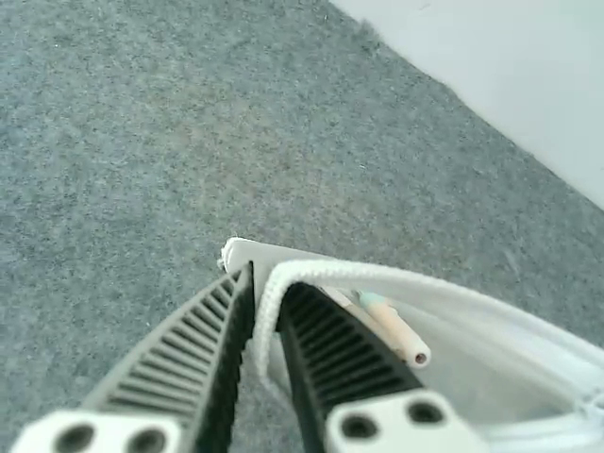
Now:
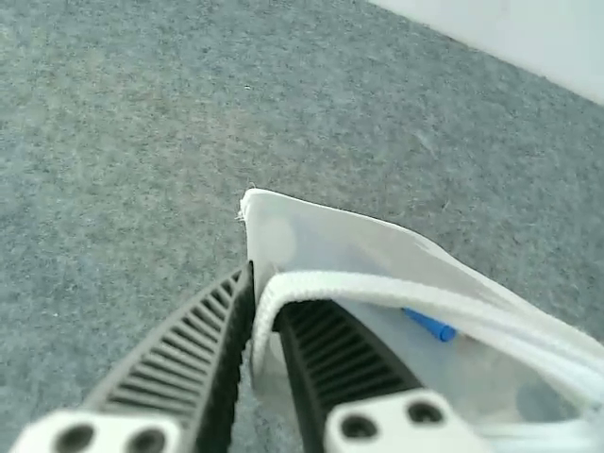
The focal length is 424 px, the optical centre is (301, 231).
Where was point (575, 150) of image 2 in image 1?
out of view
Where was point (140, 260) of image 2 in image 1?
hidden
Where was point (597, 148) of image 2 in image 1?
out of view
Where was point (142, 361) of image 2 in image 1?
on the gripper
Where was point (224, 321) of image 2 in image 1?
on the gripper
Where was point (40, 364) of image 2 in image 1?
[112, 356]
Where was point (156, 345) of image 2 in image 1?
on the gripper
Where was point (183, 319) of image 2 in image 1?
on the gripper
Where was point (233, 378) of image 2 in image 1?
on the gripper
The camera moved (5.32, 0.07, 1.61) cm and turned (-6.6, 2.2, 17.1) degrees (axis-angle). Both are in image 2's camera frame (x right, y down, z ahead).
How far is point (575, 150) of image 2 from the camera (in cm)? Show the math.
Match in image 1: out of view, so can't triangulate
Depth by eye ≈ 42.0 cm
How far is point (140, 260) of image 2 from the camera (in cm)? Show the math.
Match in image 1: hidden, so can't triangulate
Depth by eye ≈ 30.0 cm
